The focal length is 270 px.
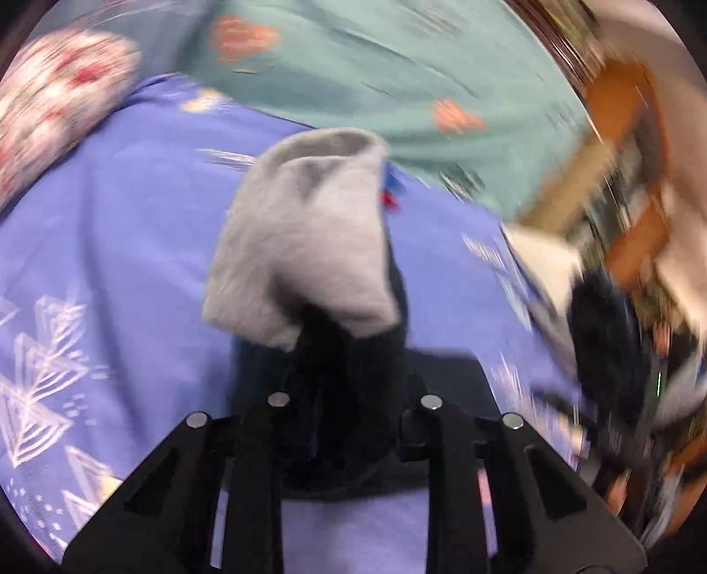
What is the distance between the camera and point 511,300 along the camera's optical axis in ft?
1.967

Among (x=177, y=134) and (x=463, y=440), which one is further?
(x=177, y=134)

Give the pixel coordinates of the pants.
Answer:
[348, 353]

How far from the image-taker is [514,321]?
0.527 metres

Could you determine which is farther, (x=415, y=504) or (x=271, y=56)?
(x=271, y=56)

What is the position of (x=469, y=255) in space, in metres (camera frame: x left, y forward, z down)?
(-0.279, 0.612, -0.063)

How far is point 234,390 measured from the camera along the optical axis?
192 mm

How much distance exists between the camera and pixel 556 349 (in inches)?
20.34

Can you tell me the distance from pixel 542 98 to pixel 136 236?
3.488ft

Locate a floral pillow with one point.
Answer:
[53, 115]

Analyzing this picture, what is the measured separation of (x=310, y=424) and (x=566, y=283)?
0.834 meters

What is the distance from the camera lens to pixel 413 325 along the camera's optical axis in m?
0.353

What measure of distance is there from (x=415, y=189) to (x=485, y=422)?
0.653 meters

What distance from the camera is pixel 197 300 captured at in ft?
0.756

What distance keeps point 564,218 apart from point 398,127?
2.787 feet

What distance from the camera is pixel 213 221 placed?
0.306m

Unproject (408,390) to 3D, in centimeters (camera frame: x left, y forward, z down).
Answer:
(-1.8, 8.2, 3.5)

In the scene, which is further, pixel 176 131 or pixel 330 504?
pixel 176 131

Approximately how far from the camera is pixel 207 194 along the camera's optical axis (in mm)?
324
